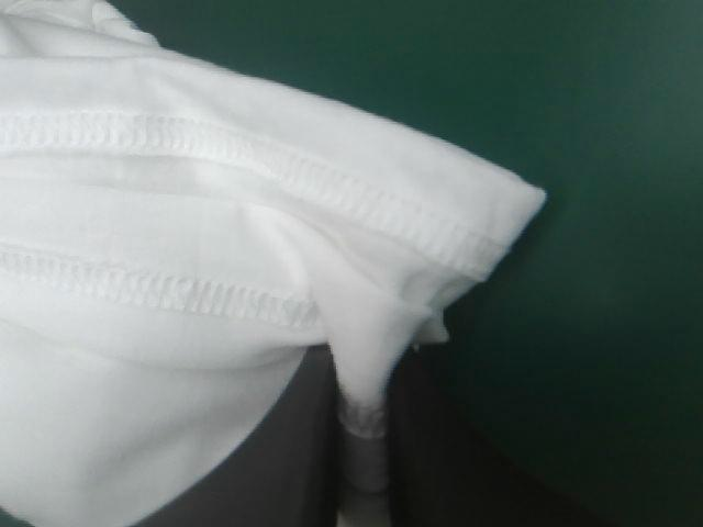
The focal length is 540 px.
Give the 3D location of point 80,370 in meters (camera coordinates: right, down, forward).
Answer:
(-0.059, 0.029, 0.120)

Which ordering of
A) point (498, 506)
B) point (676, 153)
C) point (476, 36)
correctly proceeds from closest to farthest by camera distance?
point (498, 506)
point (676, 153)
point (476, 36)

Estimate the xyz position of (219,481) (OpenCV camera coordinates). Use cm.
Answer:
(-1.7, 3.1, 6.9)

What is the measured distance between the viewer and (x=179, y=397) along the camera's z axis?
11.7 cm

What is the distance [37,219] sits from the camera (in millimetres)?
122

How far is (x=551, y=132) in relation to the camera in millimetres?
102

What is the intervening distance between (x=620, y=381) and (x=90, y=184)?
0.379ft

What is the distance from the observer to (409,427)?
0.274 feet

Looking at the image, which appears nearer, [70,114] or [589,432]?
[589,432]

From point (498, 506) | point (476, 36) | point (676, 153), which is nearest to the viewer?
point (498, 506)

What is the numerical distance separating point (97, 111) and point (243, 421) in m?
0.076

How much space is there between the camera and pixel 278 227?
0.116 m

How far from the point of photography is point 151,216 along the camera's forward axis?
12.0cm

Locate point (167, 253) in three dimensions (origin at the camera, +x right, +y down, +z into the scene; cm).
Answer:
(-4.0, 0.3, 11.8)

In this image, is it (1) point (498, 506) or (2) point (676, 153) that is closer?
(1) point (498, 506)

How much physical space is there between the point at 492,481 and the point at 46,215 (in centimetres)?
10.6

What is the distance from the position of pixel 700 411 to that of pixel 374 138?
76 millimetres

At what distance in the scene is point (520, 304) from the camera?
0.354ft

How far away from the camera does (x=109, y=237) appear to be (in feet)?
0.392

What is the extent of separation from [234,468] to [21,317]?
76 millimetres

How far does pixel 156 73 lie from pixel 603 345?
4.26 inches

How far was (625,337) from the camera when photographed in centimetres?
9.8
